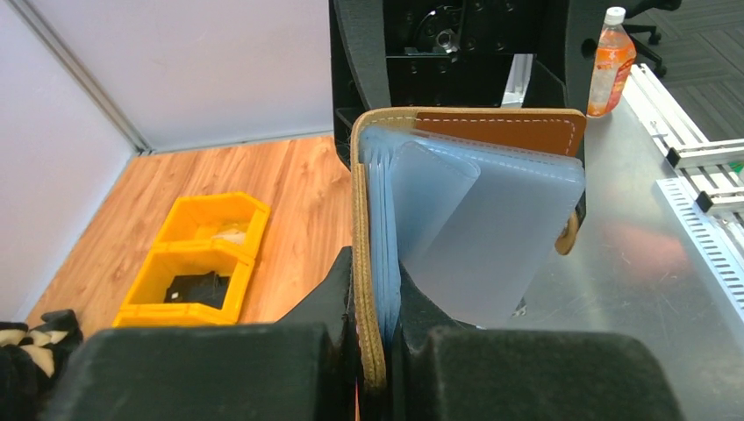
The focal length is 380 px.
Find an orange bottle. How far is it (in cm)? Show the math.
Position in the image: (616, 50)
Opposite edges: (600, 116), (622, 27)
Span in pixels = sqrt((622 - 600)**2 + (116 - 27)**2) = 92 px
Real span ~ 16.7 cm
Depth = focal length * real span / span in pixels = 380 * 16.7 / 92 = 69.0 cm
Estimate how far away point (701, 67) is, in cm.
212.5
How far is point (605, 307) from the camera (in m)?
0.54
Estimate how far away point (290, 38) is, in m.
0.83
